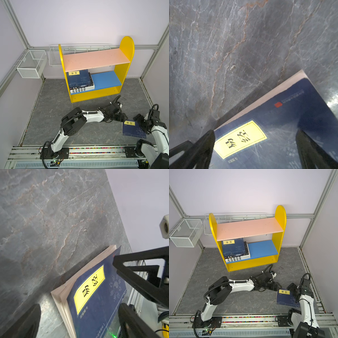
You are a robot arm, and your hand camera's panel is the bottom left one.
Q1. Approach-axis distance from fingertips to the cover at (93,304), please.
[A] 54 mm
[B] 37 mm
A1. [A]

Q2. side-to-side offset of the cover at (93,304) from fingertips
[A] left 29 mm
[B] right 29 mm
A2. [B]

